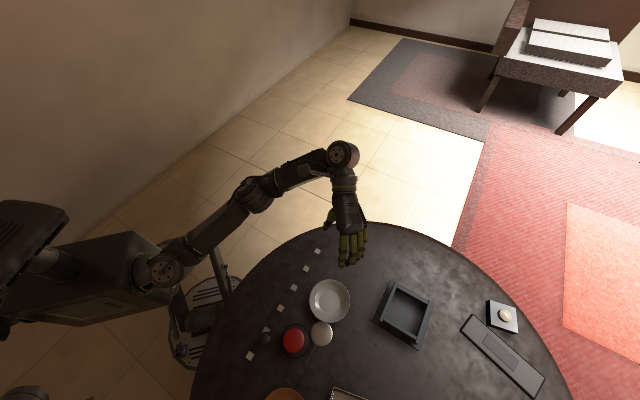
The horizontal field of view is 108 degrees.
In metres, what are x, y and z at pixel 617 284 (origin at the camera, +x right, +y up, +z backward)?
(2.045, -0.581, -1.625)

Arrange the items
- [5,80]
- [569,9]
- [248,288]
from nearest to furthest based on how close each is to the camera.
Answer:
1. [248,288]
2. [5,80]
3. [569,9]

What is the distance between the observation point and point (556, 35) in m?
2.247

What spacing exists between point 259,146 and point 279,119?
19.28 inches

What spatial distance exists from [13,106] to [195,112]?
120.9 centimetres

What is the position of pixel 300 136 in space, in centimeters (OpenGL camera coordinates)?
(-21.8, 70.9, -263.9)

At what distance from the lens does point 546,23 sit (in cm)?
240.4

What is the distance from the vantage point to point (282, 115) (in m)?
2.865

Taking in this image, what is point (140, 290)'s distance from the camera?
25.59 inches

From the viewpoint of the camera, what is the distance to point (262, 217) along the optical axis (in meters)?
2.057

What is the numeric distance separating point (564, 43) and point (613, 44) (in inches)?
25.52

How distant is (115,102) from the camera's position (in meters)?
1.825

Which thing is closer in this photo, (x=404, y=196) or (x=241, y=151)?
(x=404, y=196)

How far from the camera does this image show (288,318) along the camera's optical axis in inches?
35.66

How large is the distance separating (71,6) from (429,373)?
266.0 centimetres

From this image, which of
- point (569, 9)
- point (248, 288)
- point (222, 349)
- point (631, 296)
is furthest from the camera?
point (569, 9)

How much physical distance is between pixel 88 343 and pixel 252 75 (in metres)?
2.874

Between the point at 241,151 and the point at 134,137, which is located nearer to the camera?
the point at 134,137

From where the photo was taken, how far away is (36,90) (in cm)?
146.0

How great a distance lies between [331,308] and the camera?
3.016 ft

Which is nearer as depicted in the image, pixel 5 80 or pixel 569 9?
pixel 5 80

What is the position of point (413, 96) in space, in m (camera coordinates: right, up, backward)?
(1.169, 1.295, -2.957)

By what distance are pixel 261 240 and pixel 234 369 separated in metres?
1.157
